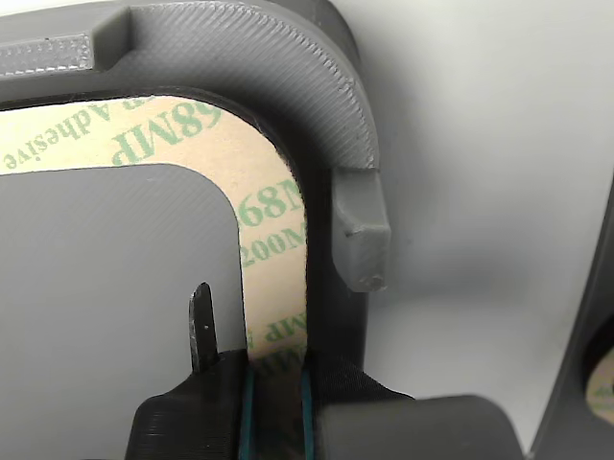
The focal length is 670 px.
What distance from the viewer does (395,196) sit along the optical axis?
0.595 ft

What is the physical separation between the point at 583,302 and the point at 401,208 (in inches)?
2.91

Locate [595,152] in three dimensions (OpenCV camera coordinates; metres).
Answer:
(0.080, -0.027, 0.174)

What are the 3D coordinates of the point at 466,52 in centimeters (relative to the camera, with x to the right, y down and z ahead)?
(3.8, -4.9, 15.9)

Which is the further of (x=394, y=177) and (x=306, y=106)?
(x=394, y=177)

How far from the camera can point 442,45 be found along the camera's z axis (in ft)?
0.518

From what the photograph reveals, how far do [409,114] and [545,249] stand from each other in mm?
62

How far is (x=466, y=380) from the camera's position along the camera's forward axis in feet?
0.719

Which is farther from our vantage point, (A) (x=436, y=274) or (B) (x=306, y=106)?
(A) (x=436, y=274)

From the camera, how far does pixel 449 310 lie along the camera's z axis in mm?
203

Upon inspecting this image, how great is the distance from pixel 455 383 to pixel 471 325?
0.026 metres

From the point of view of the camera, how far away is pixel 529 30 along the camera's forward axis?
0.155m

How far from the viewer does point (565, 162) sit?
0.176m

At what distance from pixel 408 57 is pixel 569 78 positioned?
4.6 cm

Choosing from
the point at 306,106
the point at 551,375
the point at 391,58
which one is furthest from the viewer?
the point at 551,375

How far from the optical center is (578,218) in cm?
18.6

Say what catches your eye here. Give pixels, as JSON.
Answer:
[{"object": "raised gray wall", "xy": [288, 66]}]

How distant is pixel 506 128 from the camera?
170mm
